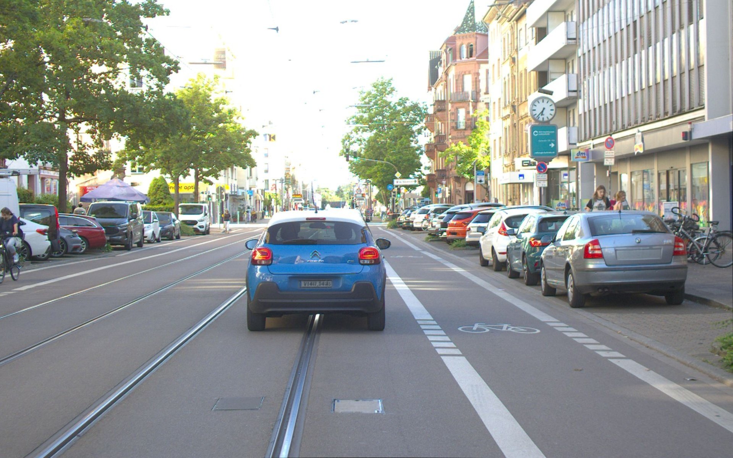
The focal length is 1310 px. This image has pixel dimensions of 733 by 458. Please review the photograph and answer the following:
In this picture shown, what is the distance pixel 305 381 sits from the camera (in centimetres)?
1168

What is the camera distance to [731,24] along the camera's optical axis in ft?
143

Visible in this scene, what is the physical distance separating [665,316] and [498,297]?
4.68 metres

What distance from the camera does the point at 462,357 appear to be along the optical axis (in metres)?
13.6

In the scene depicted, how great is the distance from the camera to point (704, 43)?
151 ft

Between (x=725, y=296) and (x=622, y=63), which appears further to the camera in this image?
(x=622, y=63)

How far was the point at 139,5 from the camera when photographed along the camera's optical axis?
1975 inches

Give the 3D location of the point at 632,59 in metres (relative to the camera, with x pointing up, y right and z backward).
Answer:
(7.21, 11.85, -57.64)

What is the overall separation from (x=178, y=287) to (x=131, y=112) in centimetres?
2318

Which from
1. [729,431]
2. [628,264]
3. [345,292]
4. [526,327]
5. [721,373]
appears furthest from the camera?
[628,264]

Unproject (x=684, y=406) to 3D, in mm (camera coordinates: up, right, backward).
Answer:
(-1448, 2561, -10464)

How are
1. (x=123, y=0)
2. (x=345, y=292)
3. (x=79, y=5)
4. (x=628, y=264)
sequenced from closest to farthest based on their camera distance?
(x=345, y=292) < (x=628, y=264) < (x=79, y=5) < (x=123, y=0)

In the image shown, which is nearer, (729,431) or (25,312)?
(729,431)

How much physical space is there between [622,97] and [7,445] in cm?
5416

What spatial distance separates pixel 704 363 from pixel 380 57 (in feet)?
164

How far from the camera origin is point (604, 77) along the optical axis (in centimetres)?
6401

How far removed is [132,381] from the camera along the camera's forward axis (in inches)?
456

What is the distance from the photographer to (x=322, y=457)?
8109 millimetres

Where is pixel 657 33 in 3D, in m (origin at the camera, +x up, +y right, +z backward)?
(7.64, 11.78, -52.54)

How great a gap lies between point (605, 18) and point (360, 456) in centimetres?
5821

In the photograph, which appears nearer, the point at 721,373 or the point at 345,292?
the point at 721,373

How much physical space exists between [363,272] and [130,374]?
3.86 m

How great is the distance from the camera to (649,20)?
53783 millimetres
